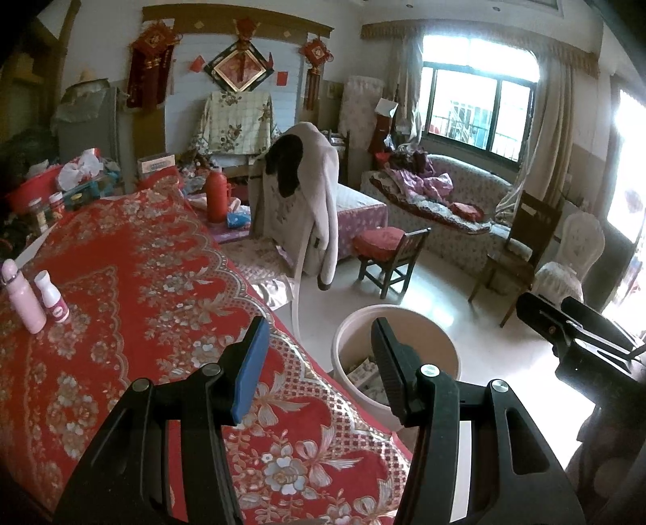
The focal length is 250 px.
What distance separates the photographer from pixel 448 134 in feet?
9.207

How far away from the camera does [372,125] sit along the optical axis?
303.8cm

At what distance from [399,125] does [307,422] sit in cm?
354.3

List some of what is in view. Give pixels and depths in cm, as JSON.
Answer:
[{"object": "red floral cloth", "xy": [133, 275], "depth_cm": 45.8}]

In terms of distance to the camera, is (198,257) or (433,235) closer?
(198,257)

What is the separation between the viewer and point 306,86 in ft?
9.077

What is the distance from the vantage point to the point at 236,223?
4.393ft

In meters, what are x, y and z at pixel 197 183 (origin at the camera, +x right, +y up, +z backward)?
(-1.216, 0.803, -2.187)

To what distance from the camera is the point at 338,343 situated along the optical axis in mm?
447

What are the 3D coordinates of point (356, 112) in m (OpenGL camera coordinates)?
(0.516, 2.120, -2.991)

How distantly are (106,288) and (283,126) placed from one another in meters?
3.152

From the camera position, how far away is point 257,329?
0.107 metres

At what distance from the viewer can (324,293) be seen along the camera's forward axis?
164.2 cm

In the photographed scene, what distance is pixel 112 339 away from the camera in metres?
0.309

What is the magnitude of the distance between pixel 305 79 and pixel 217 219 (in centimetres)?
266.2

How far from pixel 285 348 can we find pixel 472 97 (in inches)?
144.35

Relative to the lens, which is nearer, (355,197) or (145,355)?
(145,355)

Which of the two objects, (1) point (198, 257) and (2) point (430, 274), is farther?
(2) point (430, 274)
